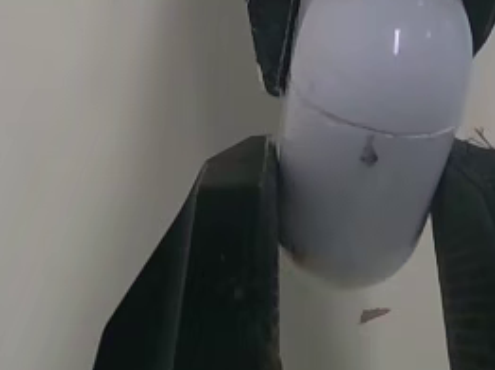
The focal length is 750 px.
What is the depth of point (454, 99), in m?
0.080
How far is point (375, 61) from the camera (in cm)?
7.7
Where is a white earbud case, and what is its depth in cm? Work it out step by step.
Pixel: (375, 99)
Opposite edges: (287, 80), (461, 115)
Apparent size = √((461 - 287)² + (115 - 80)²) = 177 px
Physical size ≈ 1.9 cm
Depth = focal length · physical size / apparent size = 750 · 1.9 / 177 = 8.1 cm
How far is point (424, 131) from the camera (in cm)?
7.9
